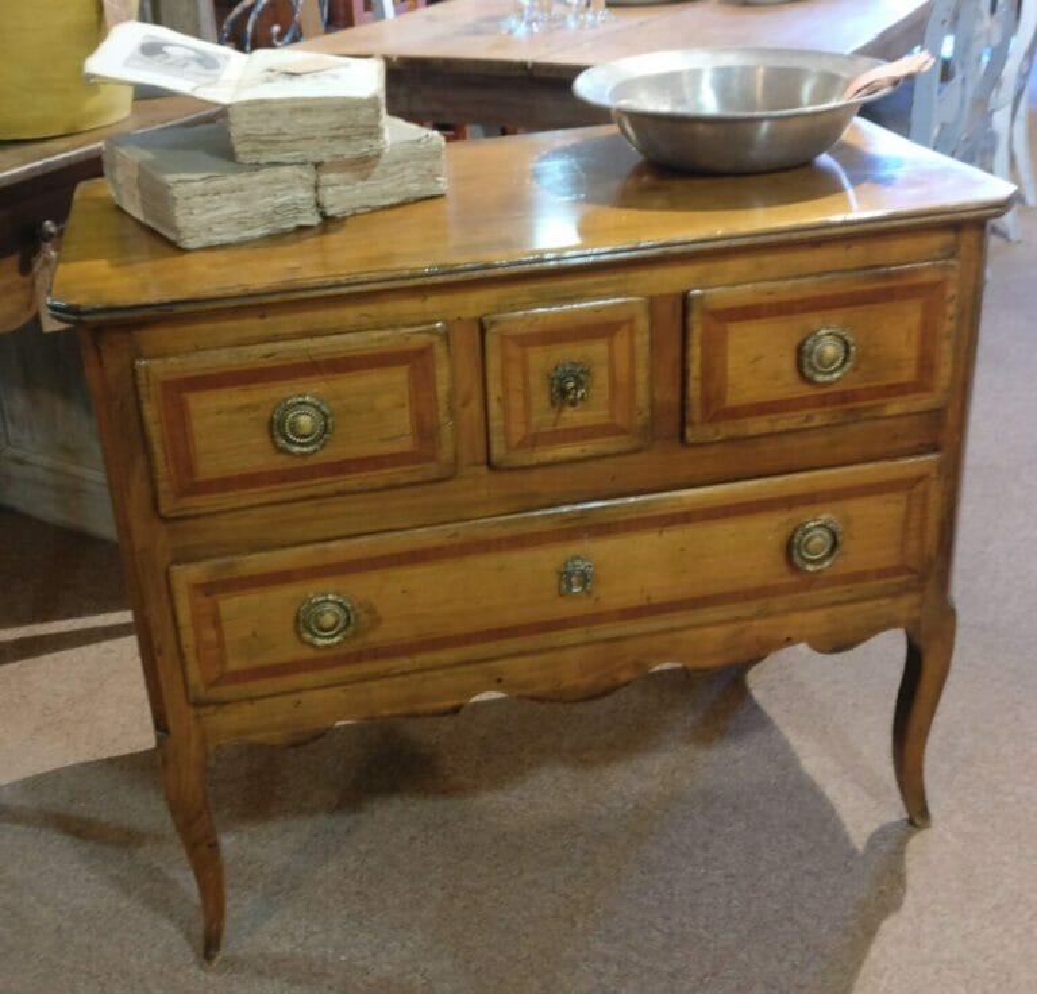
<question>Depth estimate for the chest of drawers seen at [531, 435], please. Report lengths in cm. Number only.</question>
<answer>238.3</answer>
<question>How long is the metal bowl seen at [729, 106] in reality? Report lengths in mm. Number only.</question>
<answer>382</answer>
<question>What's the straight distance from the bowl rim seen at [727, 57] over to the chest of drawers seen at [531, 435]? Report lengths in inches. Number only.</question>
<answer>24.1</answer>
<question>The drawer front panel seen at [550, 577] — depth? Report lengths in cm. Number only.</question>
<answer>247.1</answer>
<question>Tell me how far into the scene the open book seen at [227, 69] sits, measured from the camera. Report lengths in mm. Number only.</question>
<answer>2488</answer>
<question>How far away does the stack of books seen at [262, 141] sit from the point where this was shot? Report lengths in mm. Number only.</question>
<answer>2334</answer>
